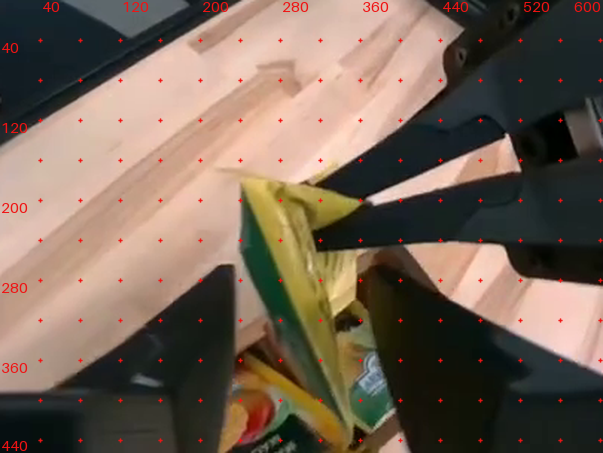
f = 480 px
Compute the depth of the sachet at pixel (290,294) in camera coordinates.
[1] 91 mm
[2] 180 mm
[1]
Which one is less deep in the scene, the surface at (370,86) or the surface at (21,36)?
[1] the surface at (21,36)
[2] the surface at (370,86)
[2]
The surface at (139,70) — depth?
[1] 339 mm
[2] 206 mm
[1]
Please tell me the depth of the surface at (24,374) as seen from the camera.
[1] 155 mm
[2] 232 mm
[2]
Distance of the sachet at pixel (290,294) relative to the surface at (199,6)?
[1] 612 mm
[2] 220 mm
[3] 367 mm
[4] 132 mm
[3]
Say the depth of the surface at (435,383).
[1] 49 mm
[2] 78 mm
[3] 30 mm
[2]
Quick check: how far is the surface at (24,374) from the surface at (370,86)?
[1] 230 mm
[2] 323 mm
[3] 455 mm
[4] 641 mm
[2]
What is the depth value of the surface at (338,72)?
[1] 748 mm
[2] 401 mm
[2]
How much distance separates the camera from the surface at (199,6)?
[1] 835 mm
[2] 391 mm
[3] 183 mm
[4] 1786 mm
[2]
